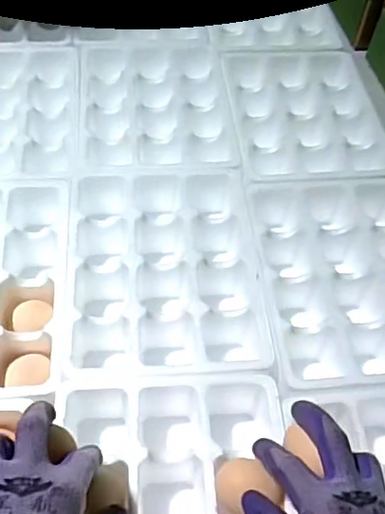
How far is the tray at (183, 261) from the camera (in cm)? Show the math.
Edge pixels: (72, 276), (259, 276)
Physical size ≈ 19.3 cm
Apparent size = 259 - 72 = 187 px
Focal length ≈ 550 px
Depth = focal length · physical size / apparent size = 550 · 19.3 / 187 = 56.8 cm
